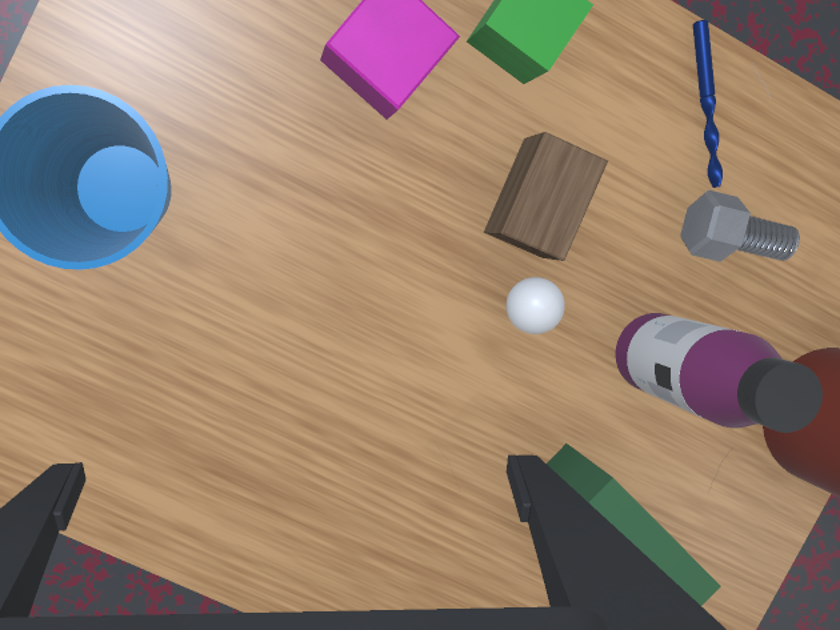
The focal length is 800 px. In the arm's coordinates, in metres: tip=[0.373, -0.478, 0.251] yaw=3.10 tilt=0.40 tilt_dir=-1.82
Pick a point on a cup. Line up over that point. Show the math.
Cup: pixel (74, 177)
Where the gripper would land: (278, 322)
Gap right in the image ≈ -0.100 m
Gap up in the image ≈ 0.077 m
Image right, in the arm's axes = (cos(yaw), sin(yaw)) = (cos(3.10), sin(3.10)) = (-0.999, 0.042)
Image up, in the arm's axes = (-sin(yaw), cos(yaw)) = (-0.042, -0.999)
Move = gap right * image right + gap up * image up = -0.100 * (-0.999, 0.042) + 0.077 * (-0.042, -0.999) = (0.097, -0.081) m
New position = tip + move = (0.373, -0.478) + (0.097, -0.081) = (0.470, -0.559) m
Length of the move = sqrt(0.097^2 + (-0.081)^2) = 0.126 m
Lined up before moving (within 0.02 m)? 0.126 >= 0.02, so no
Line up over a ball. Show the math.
Ball: pixel (535, 305)
Where the gripper would land: (278, 322)
Gap right in the image ≈ 0.133 m
Gap up in the image ≈ 0.009 m
Image right, in the arm's axes = (cos(yaw), sin(yaw)) = (cos(3.10), sin(3.10)) = (-0.999, 0.042)
Image up, in the arm's axes = (-sin(yaw), cos(yaw)) = (-0.042, -0.999)
Move = gap right * image right + gap up * image up = 0.133 * (-0.999, 0.042) + 0.009 * (-0.042, -0.999) = (-0.133, -0.003) m
New position = tip + move = (0.373, -0.478) + (-0.133, -0.003) = (0.240, -0.481) m
Length of the move = sqrt((-0.133)^2 + (-0.003)^2) = 0.133 m
Lined up before moving (within 0.02 m)? 0.133 >= 0.02, so no
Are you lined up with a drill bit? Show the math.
Drill bit: pixel (707, 97)
Where the gripper would land: (278, 322)
Gap right in the image ≈ 0.235 m
Gap up in the image ≈ 0.118 m
Image right, in the arm's axes = (cos(yaw), sin(yaw)) = (cos(3.10), sin(3.10)) = (-0.999, 0.042)
Image up, in the arm's axes = (-sin(yaw), cos(yaw)) = (-0.042, -0.999)
Move = gap right * image right + gap up * image up = 0.235 * (-0.999, 0.042) + 0.118 * (-0.042, -0.999) = (-0.240, -0.108) m
New position = tip + move = (0.373, -0.478) + (-0.240, -0.108) = (0.133, -0.586) m
Length of the move = sqrt((-0.240)^2 + (-0.108)^2) = 0.263 m
Lined up (within 0.02 m)? 0.263 >= 0.02, so no
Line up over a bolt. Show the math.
Bolt: pixel (734, 229)
Where the gripper would land: (278, 322)
Gap right in the image ≈ 0.238 m
Gap up in the image ≈ 0.046 m
Image right, in the arm's axes = (cos(yaw), sin(yaw)) = (cos(3.10), sin(3.10)) = (-0.999, 0.042)
Image up, in the arm's axes = (-sin(yaw), cos(yaw)) = (-0.042, -0.999)
Move = gap right * image right + gap up * image up = 0.238 * (-0.999, 0.042) + 0.046 * (-0.042, -0.999) = (-0.240, -0.036) m
New position = tip + move = (0.373, -0.478) + (-0.240, -0.036) = (0.133, -0.514) m
Length of the move = sqrt((-0.240)^2 + (-0.036)^2) = 0.243 m
Lined up before moving (within 0.02 m)? 0.243 >= 0.02, so no
